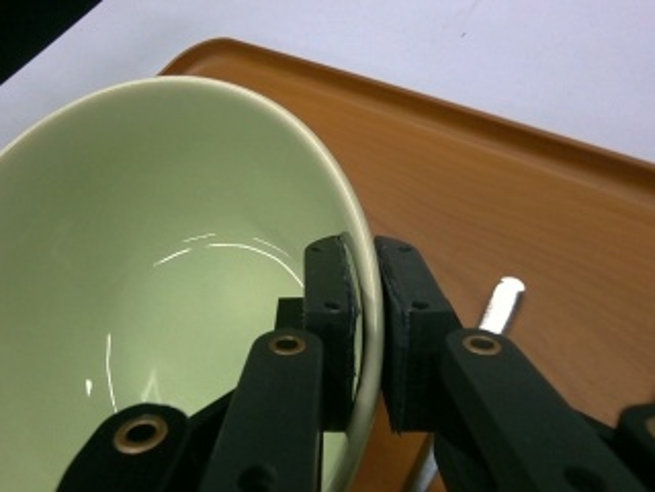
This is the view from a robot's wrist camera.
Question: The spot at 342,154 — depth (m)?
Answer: 0.233 m

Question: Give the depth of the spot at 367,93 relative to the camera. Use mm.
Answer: 243 mm

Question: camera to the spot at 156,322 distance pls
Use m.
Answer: 0.174 m

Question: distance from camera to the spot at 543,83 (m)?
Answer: 0.222 m

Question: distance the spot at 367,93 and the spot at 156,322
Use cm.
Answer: 16.0 cm

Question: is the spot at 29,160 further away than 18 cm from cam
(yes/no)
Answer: no

